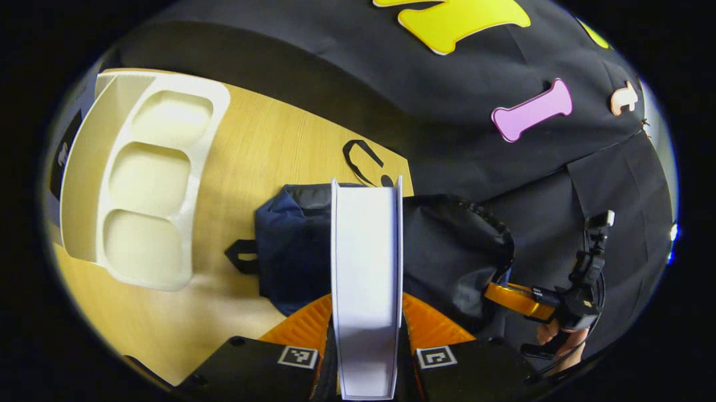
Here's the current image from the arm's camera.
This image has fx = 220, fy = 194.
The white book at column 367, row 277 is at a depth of 11 cm.
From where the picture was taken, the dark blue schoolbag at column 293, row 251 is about 33 cm away.
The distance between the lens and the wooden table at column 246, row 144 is 36 cm.
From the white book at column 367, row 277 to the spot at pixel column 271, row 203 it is 28 cm.
